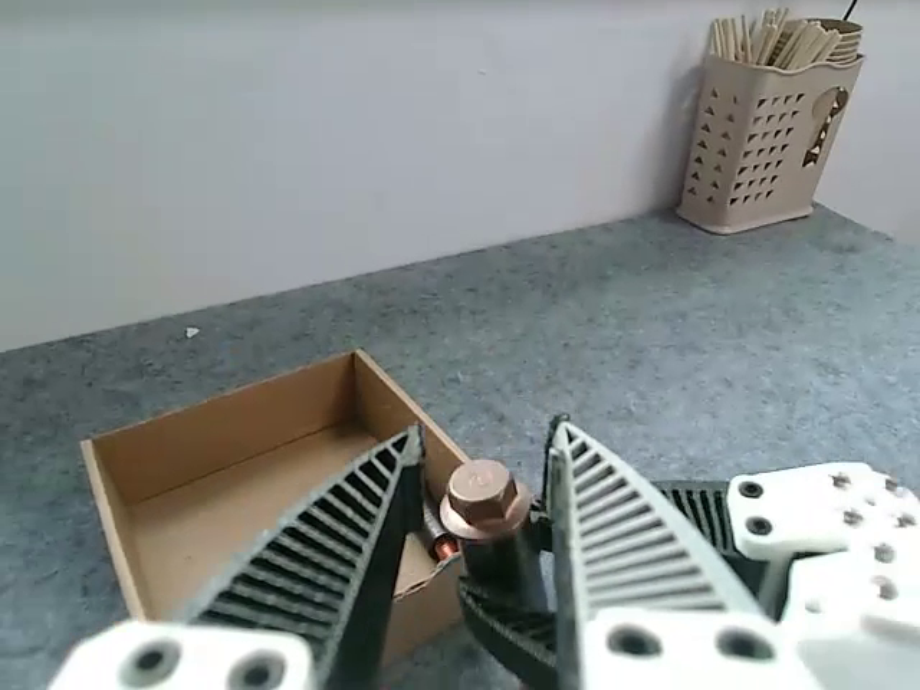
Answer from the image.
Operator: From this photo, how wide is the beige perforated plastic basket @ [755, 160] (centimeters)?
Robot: 13.6 cm, roughly.
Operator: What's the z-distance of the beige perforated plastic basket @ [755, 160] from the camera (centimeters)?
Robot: Approximately 60.6 cm.
